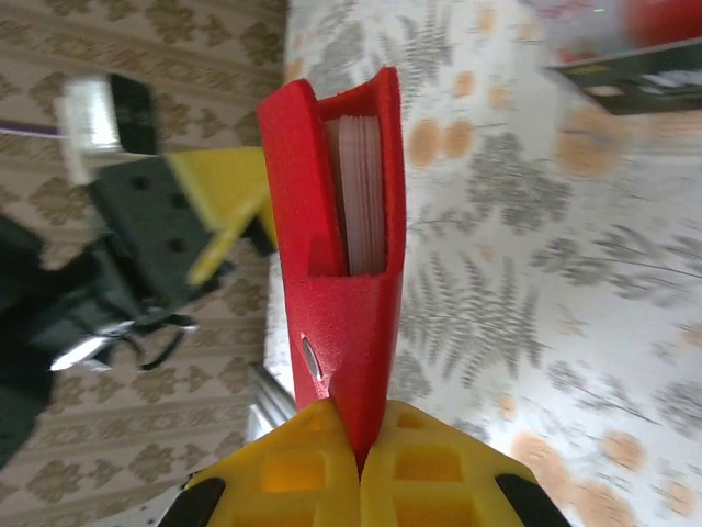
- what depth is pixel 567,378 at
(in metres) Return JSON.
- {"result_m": 0.240}
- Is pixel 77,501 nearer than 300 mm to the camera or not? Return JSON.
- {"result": false}
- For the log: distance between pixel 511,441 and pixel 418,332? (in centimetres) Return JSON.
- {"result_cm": 11.2}
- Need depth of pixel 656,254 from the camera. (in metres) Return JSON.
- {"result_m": 0.203}
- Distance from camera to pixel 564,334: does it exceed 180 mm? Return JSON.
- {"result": true}
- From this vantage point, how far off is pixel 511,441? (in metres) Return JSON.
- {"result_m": 0.273}
